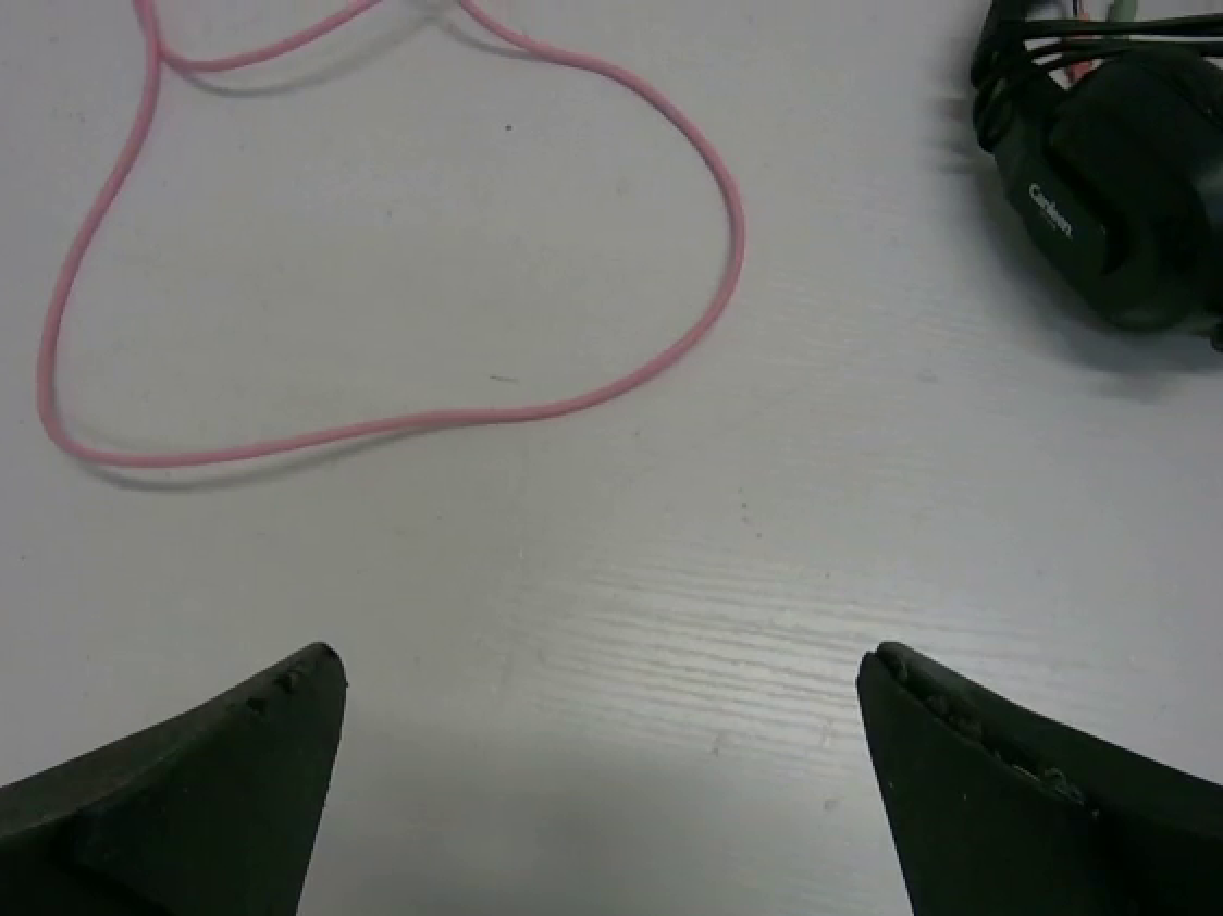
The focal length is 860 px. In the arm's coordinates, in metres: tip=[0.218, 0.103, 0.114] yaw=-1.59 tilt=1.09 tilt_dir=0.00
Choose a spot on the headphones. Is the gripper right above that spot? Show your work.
Headphones: pixel (1150, 172)
Spot straight below the gripper: (618, 701)
Offset right in the picture ~ 0.162 m
Offset up in the picture ~ 0.150 m
Picture right, in the arm's axes = (cos(yaw), sin(yaw)) = (cos(-1.59), sin(-1.59)) = (-0.019, -1.000)
Picture up, in the arm's axes = (-sin(yaw), cos(yaw)) = (1.000, -0.019)
Move = offset right * picture right + offset up * picture up = 0.162 * (-0.019, -1.000) + 0.150 * (1.000, -0.019) = (0.147, -0.165) m
Target = tip + move = (0.218, 0.103) + (0.147, -0.165) = (0.365, -0.062) m
Length of the move = sqrt(0.147**2 + (-0.165)**2) = 0.221 m
Lined up (within 0.02 m)? 0.221 >= 0.02, so no
